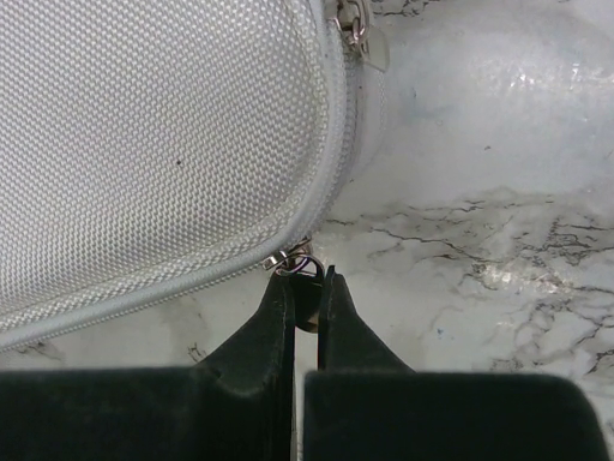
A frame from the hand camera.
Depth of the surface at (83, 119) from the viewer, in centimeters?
The distance from the camera to the surface at (83, 119) is 11.3 centimeters.
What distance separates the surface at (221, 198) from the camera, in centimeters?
The distance from the camera to the surface at (221, 198) is 11.0 centimeters.
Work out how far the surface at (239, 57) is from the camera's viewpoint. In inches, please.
The surface at (239, 57) has a depth from the camera of 4.0 inches.
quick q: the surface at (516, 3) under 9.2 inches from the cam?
Yes
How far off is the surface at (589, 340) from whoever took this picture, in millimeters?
The range from the camera to the surface at (589, 340) is 188 millimeters.
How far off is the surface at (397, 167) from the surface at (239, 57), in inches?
The direct distance between the surface at (239, 57) and the surface at (397, 167) works out to 4.1 inches.
